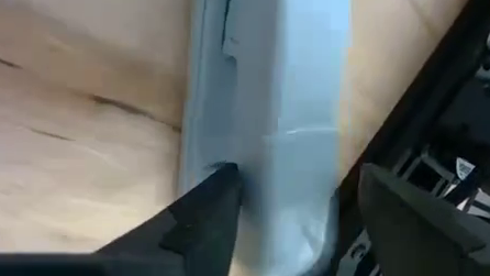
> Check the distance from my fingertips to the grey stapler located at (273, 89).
3.4 cm.
